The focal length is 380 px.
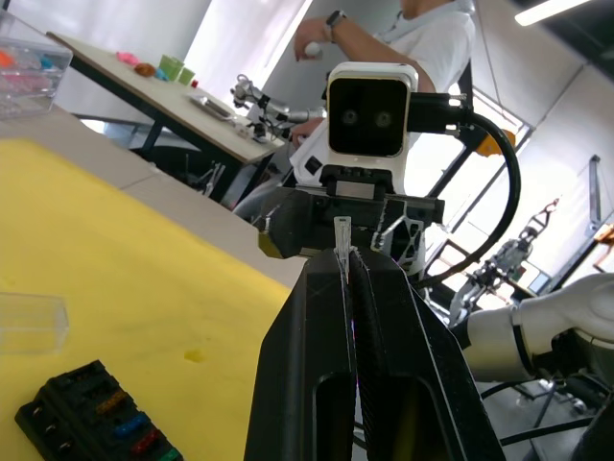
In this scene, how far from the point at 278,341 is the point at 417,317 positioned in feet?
0.08

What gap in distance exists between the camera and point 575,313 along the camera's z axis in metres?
0.30

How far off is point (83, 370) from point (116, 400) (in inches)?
1.18

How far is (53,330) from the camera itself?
27.7 centimetres

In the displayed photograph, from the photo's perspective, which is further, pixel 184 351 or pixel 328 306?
pixel 184 351

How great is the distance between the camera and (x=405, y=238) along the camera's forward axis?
0.18 m

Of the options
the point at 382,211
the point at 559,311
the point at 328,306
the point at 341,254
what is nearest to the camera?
the point at 328,306

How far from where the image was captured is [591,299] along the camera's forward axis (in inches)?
11.72

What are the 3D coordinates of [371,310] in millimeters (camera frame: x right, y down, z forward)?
(12, 15, 69)

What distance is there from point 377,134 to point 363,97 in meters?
0.02

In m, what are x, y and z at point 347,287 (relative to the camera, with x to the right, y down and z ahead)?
(0.008, 0.011, 0.074)

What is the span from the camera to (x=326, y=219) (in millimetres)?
190

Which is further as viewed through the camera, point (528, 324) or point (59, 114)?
point (59, 114)

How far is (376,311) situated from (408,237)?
118 mm

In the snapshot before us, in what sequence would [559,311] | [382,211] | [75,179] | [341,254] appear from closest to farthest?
[341,254]
[382,211]
[559,311]
[75,179]

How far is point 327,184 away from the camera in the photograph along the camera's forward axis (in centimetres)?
19.4

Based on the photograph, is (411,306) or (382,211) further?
(382,211)

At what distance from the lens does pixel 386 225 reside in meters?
0.18

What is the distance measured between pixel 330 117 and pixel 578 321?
0.26 metres

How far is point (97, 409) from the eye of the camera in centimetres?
21.7

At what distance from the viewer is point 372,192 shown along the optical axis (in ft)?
0.62

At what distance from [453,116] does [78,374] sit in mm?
267

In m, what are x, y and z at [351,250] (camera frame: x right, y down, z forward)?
(0.011, 0.005, 0.094)
